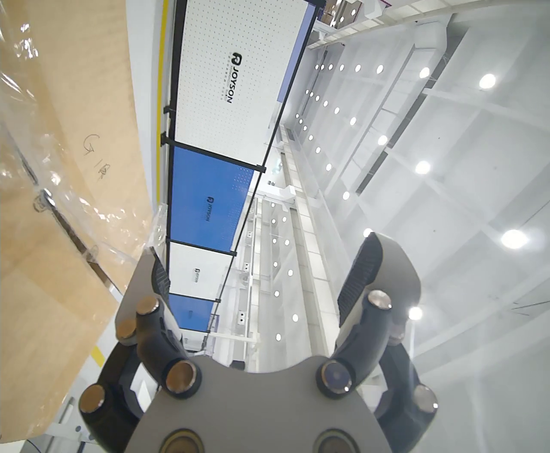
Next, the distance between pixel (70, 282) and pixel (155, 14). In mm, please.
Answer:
Looks like 2182 millimeters.
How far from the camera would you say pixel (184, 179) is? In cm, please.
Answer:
Maybe 259.6 centimeters.
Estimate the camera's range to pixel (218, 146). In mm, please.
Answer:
It's about 2330 millimeters away.
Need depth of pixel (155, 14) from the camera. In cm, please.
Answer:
Roughly 140.7 centimeters from the viewpoint.
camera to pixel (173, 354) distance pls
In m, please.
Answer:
That's 0.068 meters.
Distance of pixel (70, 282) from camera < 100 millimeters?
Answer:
nope
